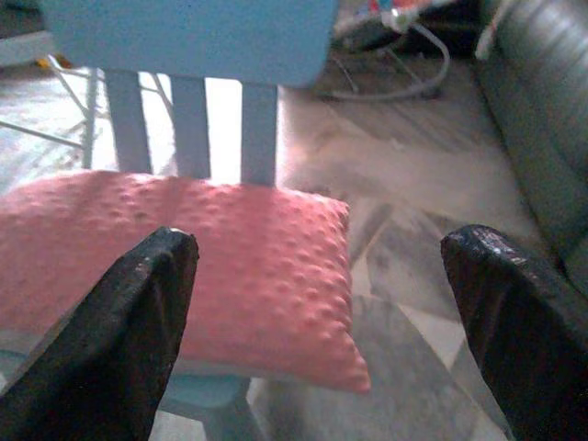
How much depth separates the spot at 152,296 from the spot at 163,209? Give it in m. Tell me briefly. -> Depth difference is 0.329 m.
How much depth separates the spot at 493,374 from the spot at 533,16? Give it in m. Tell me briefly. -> Depth difference is 0.861 m.
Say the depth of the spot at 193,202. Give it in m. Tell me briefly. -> Around 0.410 m.
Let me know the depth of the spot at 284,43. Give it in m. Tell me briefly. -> Its depth is about 0.399 m.
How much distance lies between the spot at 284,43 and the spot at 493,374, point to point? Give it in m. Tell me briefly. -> roughly 0.392 m
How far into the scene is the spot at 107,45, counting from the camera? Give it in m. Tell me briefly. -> About 0.442 m from the camera.
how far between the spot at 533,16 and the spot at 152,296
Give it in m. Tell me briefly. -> Approximately 1.201 m.
